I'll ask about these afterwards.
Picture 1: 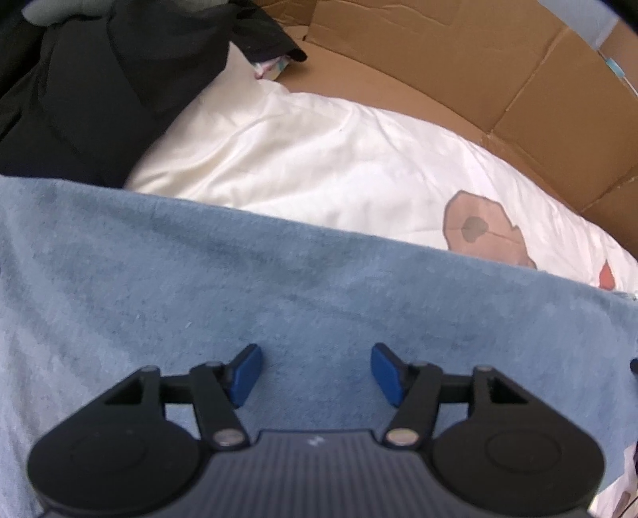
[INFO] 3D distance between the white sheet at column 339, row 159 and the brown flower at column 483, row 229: 13.5 cm.
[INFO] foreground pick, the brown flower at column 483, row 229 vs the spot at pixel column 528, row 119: The brown flower at column 483, row 229.
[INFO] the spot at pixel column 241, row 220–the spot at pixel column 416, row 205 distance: 13.5 cm.
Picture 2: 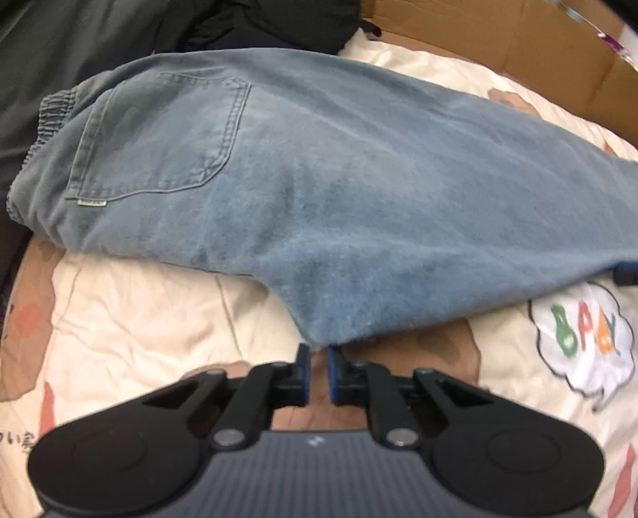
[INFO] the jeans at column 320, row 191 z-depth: 21.7 cm.
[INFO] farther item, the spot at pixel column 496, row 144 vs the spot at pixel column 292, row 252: The spot at pixel column 496, row 144.
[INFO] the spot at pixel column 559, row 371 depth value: 16.9 cm.
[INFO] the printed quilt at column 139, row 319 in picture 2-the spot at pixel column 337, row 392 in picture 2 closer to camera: The spot at pixel column 337, row 392 in picture 2.
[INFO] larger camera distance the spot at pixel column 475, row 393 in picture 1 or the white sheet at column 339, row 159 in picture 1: The white sheet at column 339, row 159 in picture 1.
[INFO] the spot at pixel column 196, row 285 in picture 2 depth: 19.3 cm.
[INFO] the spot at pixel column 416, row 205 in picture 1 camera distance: 21.7 cm.
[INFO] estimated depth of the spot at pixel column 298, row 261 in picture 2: 18.6 cm.
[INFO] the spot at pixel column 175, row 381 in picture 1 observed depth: 9.1 cm.
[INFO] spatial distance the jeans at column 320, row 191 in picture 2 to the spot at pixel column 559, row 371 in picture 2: 24.5 cm.
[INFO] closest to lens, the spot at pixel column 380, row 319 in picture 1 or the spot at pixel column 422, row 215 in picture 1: The spot at pixel column 380, row 319 in picture 1.
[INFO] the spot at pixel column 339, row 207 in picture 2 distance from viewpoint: 21.3 cm.
